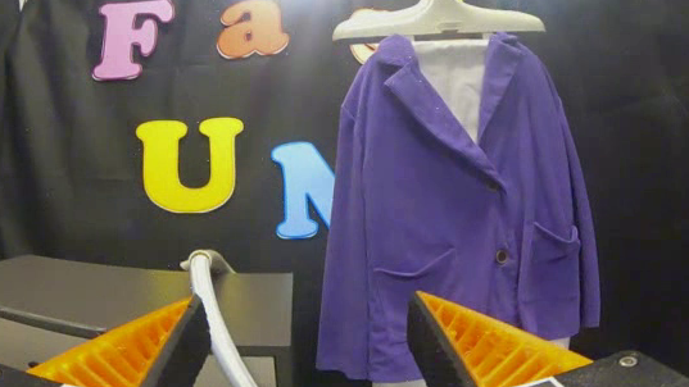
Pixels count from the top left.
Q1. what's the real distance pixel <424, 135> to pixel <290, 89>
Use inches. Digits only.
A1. 28.0

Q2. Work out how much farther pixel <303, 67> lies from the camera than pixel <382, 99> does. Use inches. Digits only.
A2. 24.1

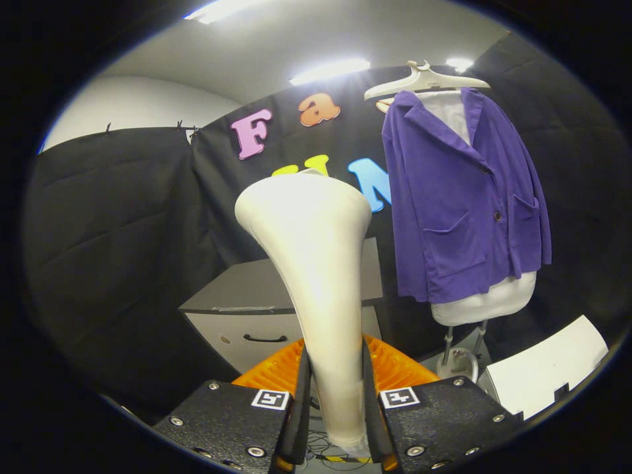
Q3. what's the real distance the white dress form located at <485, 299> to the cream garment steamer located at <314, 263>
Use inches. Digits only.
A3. 10.1

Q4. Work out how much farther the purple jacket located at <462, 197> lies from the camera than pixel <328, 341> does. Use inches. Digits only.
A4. 4.1

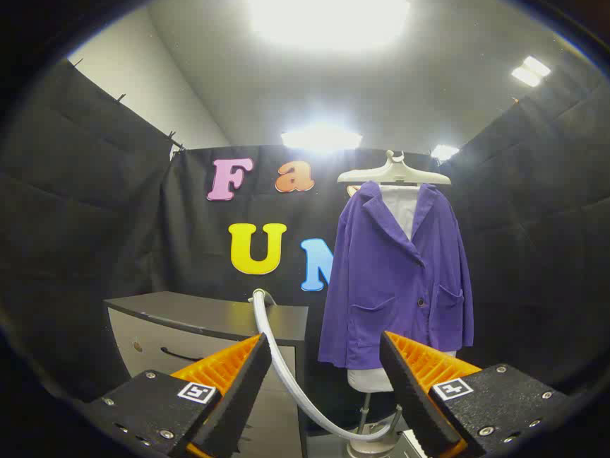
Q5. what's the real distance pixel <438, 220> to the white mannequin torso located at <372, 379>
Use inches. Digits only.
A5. 22.7

